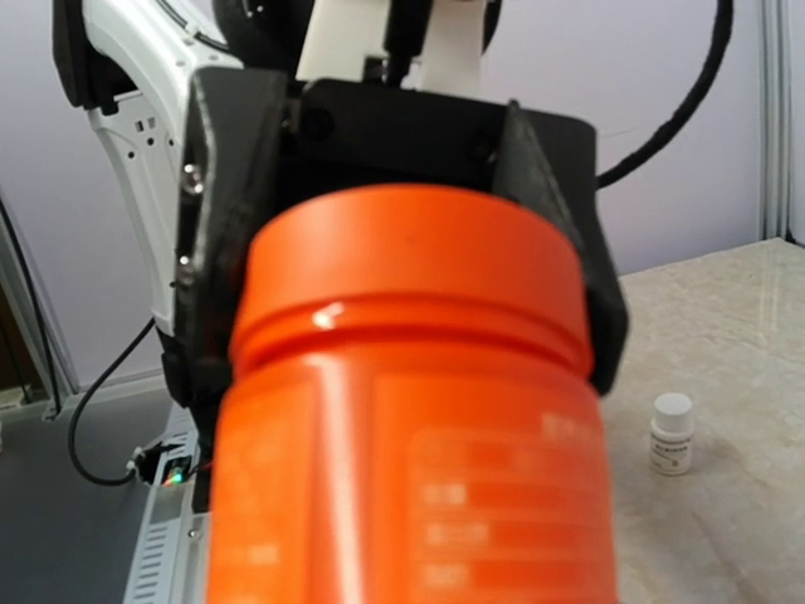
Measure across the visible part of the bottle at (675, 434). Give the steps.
Actual span ≈ 3.2 cm
Endpoints: (650, 434), (692, 434)
Span in the image = 692 - 650 = 42 px
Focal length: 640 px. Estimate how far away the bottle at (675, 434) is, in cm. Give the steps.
Distance from the camera = focal length × actual span / span in the image = 640 × 3.2 / 42 = 48.8 cm
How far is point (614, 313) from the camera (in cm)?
9.1
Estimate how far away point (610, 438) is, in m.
0.53
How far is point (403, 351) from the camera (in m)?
0.06
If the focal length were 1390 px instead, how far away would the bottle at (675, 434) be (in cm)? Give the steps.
Distance from the camera = focal length × actual span / span in the image = 1390 × 3.2 / 42 = 105.9 cm
